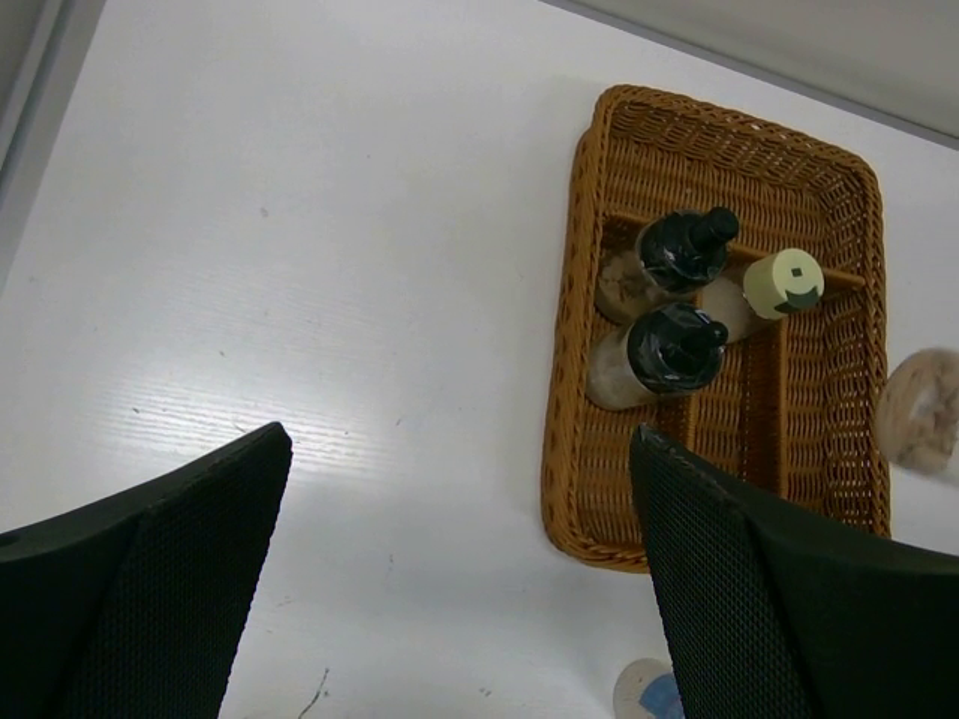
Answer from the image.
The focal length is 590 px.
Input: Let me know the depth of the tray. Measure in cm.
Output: 48 cm
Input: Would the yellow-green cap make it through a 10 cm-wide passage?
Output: yes
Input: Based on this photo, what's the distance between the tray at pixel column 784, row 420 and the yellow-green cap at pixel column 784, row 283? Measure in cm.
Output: 12 cm
